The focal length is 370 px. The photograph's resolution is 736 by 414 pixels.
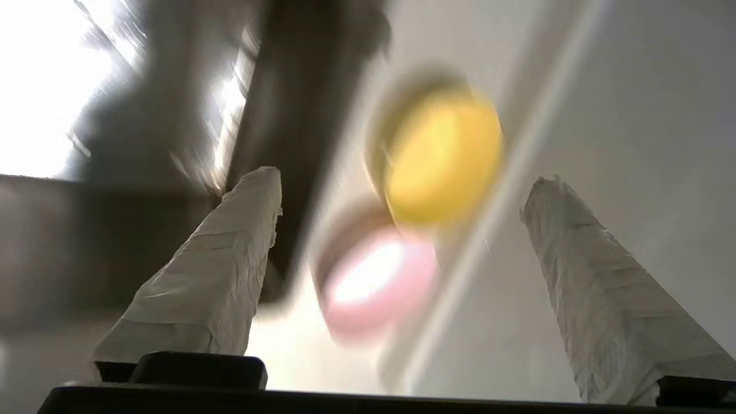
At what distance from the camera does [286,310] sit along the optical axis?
1.150 feet

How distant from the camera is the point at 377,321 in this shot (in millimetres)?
383

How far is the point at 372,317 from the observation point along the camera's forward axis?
1.256 feet

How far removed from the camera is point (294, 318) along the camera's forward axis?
35.9cm

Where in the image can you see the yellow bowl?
(440, 158)

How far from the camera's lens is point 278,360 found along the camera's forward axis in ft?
1.228
